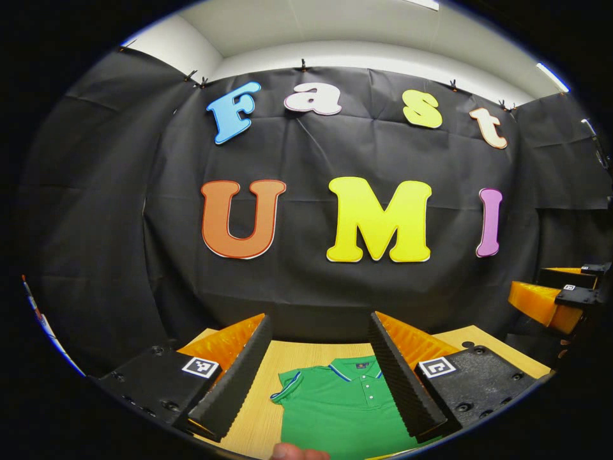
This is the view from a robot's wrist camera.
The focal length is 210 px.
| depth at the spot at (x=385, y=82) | 61.0 centimeters |
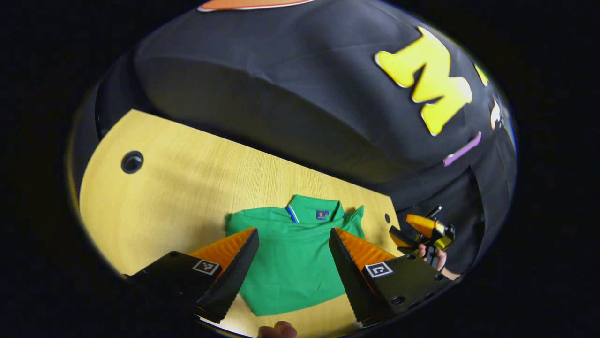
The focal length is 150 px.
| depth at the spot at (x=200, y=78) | 17.1 centimeters |
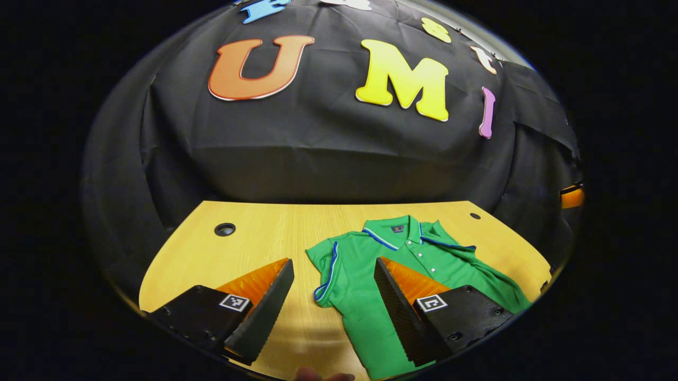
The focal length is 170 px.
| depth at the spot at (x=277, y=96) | 34.7 centimeters |
